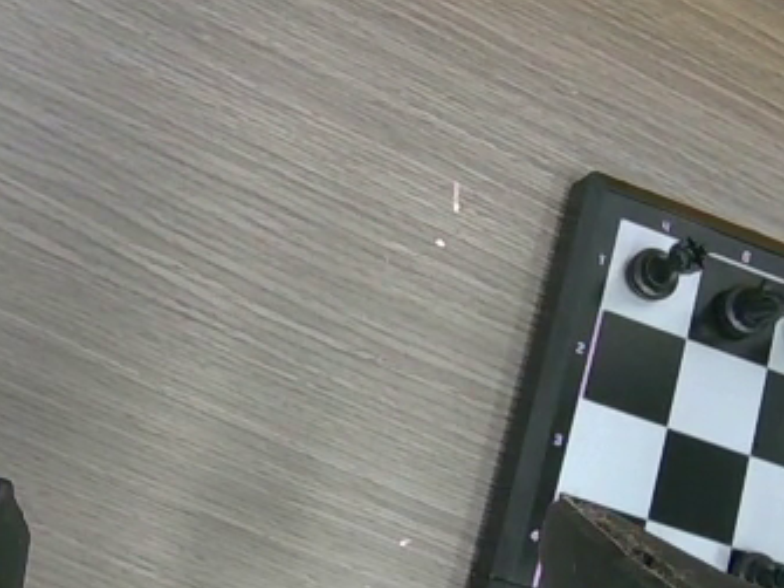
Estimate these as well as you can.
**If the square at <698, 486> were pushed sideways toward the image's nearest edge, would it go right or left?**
Right

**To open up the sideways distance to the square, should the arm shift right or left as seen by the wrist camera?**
Left

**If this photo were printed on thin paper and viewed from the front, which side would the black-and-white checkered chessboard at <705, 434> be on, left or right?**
Right

